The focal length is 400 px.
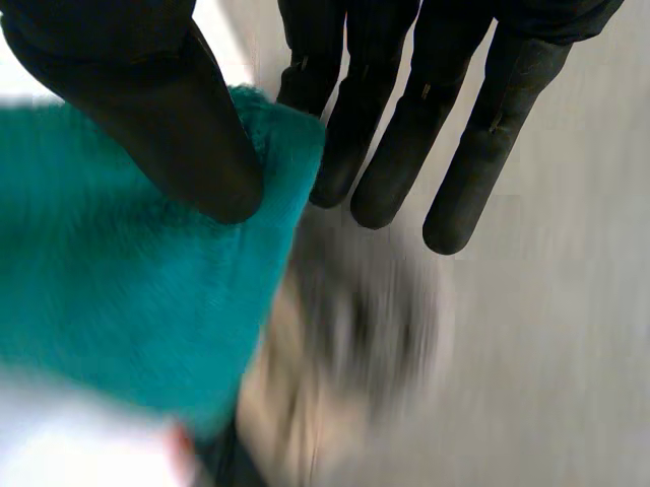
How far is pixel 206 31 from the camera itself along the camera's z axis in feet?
1.665
